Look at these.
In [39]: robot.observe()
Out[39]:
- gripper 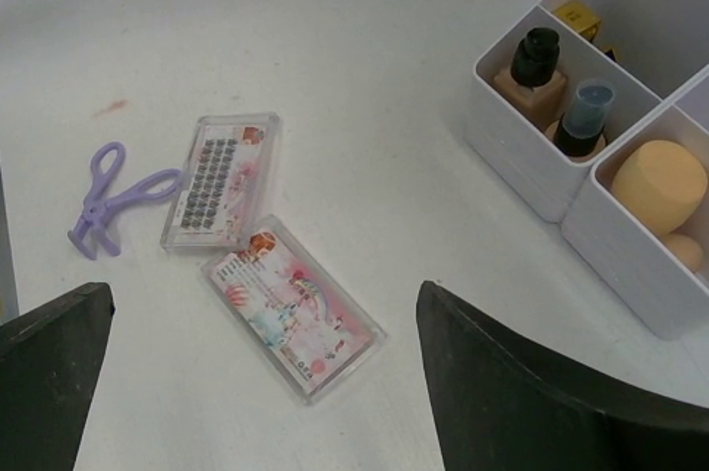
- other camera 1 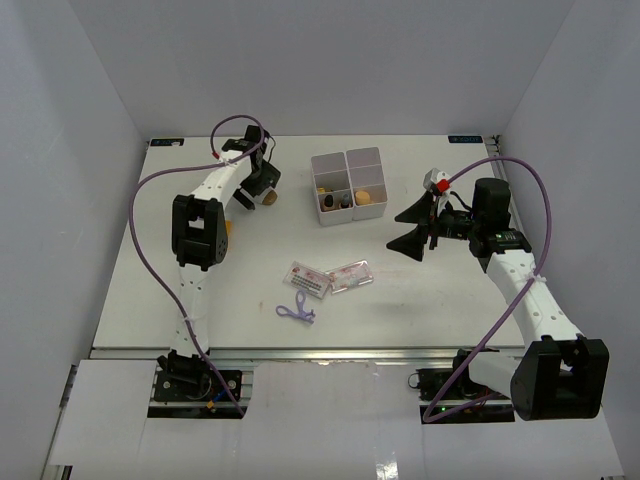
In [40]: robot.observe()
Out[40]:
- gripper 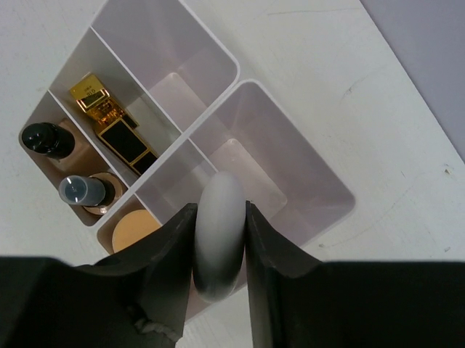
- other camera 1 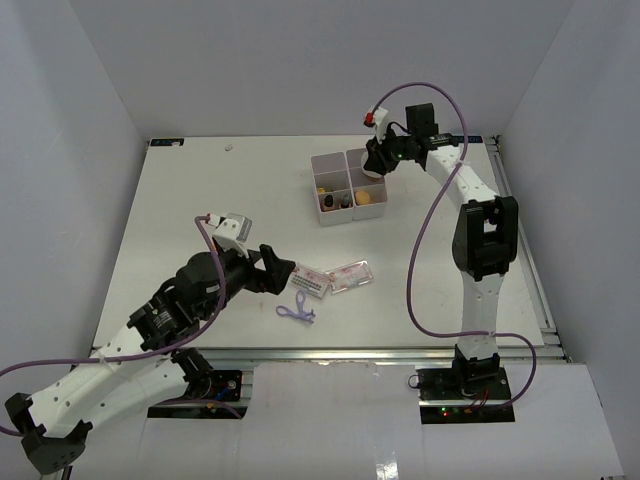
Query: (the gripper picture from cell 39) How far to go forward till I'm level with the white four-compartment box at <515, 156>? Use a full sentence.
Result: Depth-wise, along the approach, the white four-compartment box at <515, 156> lies in front of the fingers by 18.1 cm.
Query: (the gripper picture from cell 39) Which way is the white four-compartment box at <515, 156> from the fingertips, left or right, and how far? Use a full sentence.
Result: Measured left/right from the fingertips, the white four-compartment box at <515, 156> sits 14.5 cm to the right.
